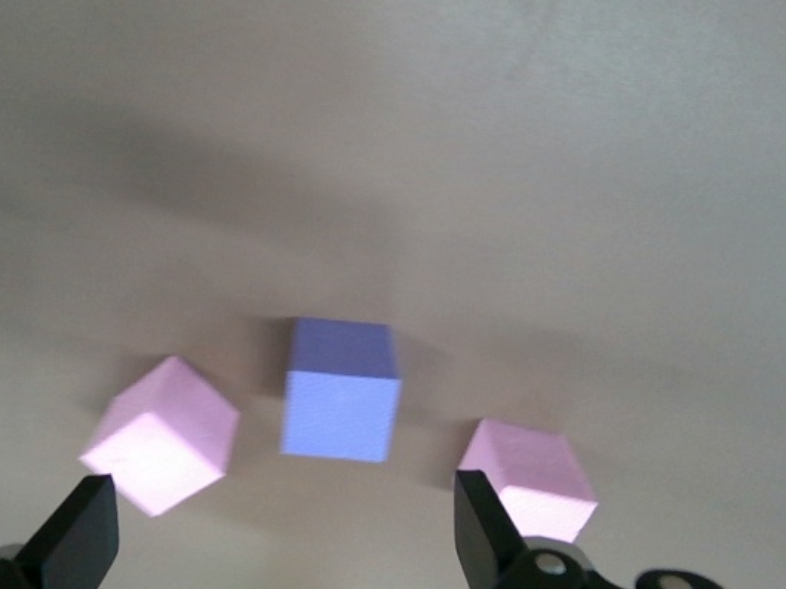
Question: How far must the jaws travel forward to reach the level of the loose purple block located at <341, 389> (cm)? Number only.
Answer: 15.5

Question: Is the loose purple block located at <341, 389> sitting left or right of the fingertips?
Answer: right

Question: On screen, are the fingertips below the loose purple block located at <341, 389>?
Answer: yes

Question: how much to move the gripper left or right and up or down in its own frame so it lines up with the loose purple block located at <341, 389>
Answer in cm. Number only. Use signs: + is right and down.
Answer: [2.2, 2.4]

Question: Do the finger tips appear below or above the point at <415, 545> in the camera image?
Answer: above

